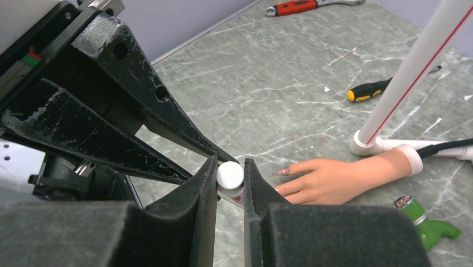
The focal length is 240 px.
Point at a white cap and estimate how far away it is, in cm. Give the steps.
Pixel: (230, 169)
Endpoints: (230, 161), (230, 189)
Span in pixels = 189 − 161 = 28 px
Physical span ≈ 1.5 cm
Distance from the camera = focal length × physical span / span in pixels = 240 × 1.5 / 28 = 12.9 cm
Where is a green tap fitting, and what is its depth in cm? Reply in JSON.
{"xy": [434, 229], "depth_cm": 34.4}
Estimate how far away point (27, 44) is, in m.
0.093
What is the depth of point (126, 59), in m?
0.109
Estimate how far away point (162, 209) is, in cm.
7.1
